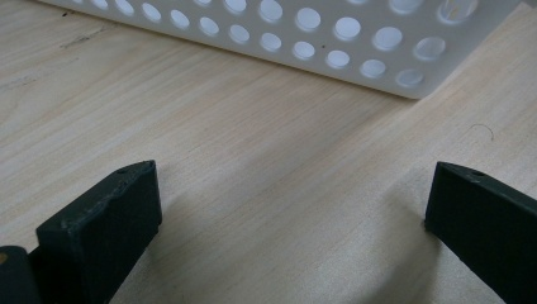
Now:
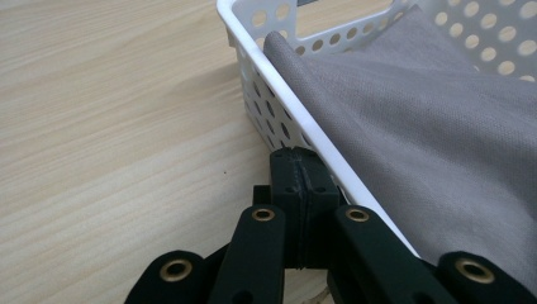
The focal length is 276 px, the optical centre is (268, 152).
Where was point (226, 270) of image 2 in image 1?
on the gripper
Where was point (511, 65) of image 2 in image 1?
out of view
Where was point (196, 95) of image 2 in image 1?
out of view
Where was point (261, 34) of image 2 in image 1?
out of view
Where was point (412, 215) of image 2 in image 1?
out of view
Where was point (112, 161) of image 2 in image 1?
out of view
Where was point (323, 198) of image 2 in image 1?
on the gripper
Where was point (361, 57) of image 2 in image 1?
out of view
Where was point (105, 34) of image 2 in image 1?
out of view
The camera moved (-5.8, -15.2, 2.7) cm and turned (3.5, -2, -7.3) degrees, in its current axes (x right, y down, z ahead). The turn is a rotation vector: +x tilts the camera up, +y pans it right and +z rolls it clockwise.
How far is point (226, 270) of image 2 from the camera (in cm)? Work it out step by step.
Match in image 1: it moves with the camera, so can't triangulate
Depth: about 5.4 cm
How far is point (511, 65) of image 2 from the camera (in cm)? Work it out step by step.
Match in image 1: out of view, so can't triangulate
Depth: about 18.7 cm
